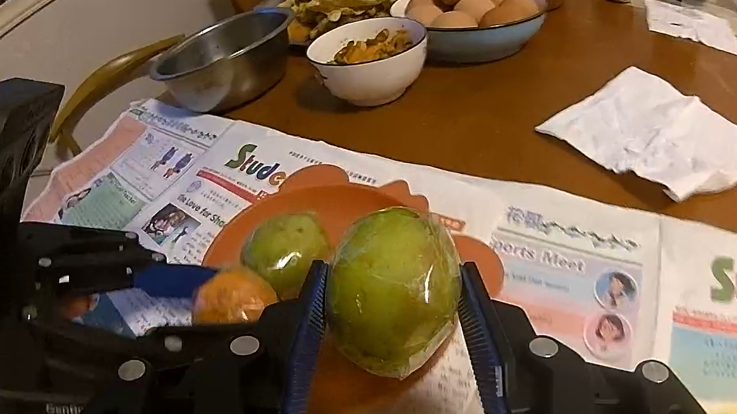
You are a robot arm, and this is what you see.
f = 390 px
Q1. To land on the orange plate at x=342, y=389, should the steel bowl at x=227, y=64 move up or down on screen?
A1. Down

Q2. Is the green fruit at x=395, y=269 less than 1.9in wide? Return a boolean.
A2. True

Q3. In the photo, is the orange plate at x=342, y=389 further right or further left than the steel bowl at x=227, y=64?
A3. Right

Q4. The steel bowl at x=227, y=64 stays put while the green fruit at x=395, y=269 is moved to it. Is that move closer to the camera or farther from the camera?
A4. Farther

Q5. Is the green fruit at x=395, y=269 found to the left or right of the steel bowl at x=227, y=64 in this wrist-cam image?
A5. Right

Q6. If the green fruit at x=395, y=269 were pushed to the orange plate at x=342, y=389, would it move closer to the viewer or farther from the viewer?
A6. Farther

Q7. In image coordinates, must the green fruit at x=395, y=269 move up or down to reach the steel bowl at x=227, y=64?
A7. Up

